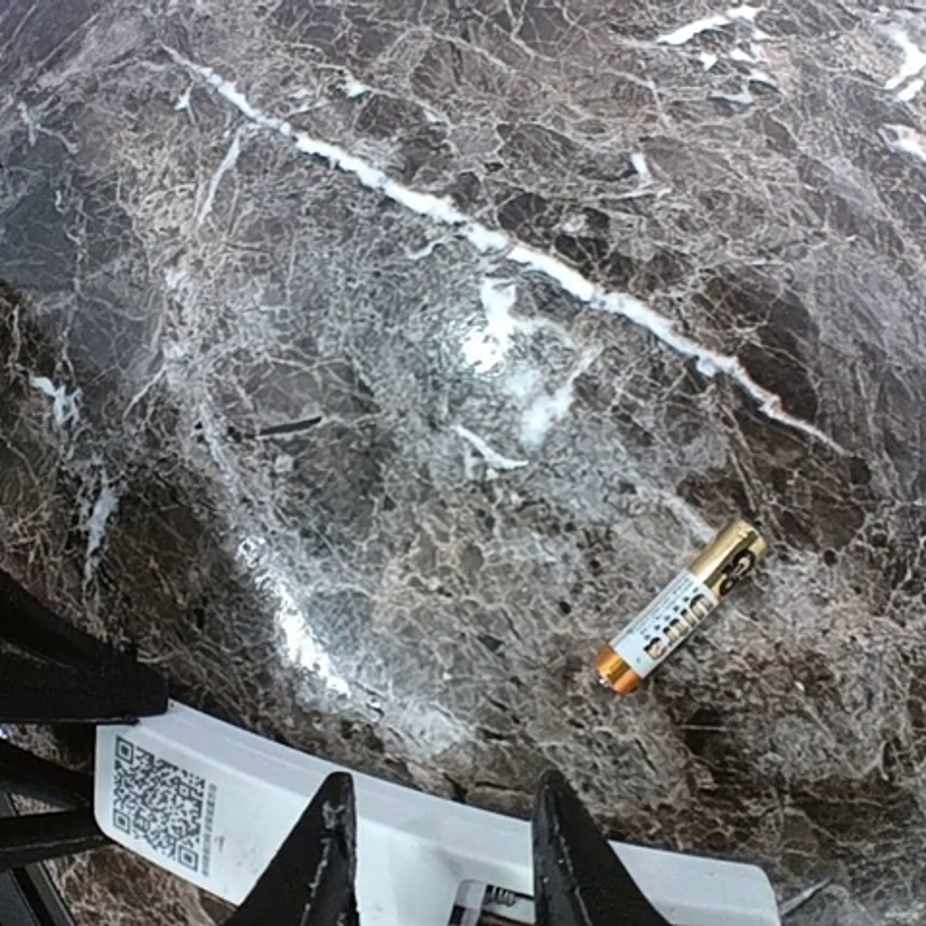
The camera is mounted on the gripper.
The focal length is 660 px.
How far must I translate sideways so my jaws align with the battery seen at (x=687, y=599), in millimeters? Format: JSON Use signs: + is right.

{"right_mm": 47}

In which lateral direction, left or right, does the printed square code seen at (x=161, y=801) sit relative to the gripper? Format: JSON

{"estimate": "left"}

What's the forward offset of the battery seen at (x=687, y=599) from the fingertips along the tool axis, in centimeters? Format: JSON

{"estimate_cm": 4}

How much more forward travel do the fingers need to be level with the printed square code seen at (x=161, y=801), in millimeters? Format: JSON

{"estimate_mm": 17}

